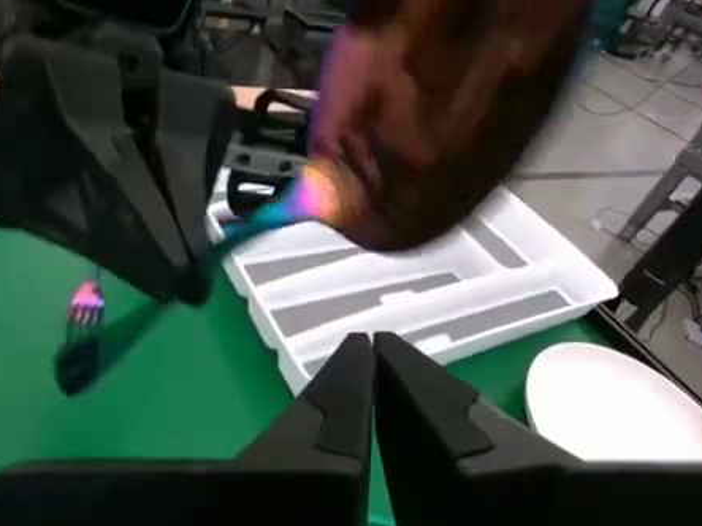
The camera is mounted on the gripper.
Between the surface at 57,419 and the surface at 65,308, how much farther out is the latter in centimetres?
Depth difference is 6.3 cm.

How much deeper does the surface at 661,249 sit in the image than the surface at 92,116 in centimetres?
The gap is 157.4 cm.

From where this photo was taken, how far away is the surface at 170,100 in centimetres?
About 15.6 cm from the camera.

Is the surface at 325,325 more distant from the camera than 20 cm? Answer yes or no.
yes

How far is the surface at 609,441 from me, looking through this camera in centimetres?
Maybe 44.3 cm.

